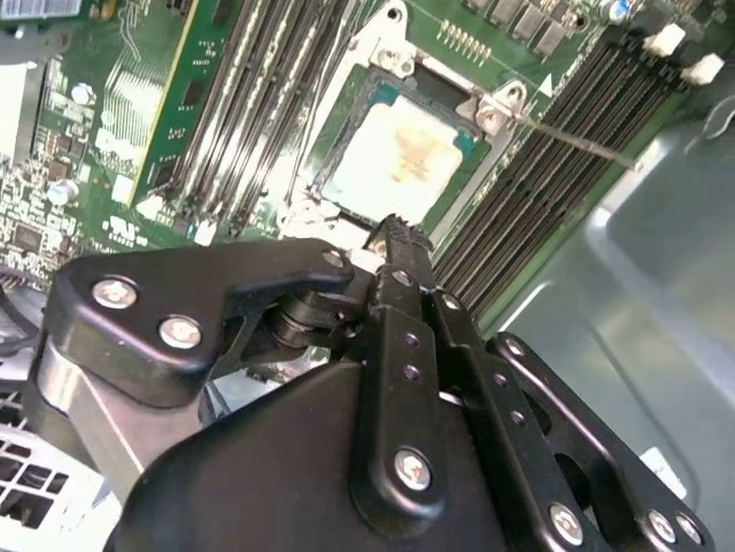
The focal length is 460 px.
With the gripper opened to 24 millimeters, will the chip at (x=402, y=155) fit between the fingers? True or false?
false
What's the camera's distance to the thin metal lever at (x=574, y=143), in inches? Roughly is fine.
7 inches
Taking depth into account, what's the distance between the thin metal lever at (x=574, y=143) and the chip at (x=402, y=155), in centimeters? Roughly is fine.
7 centimeters
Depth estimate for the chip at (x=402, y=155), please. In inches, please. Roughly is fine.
7 inches
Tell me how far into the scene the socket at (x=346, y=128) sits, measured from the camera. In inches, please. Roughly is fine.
7 inches
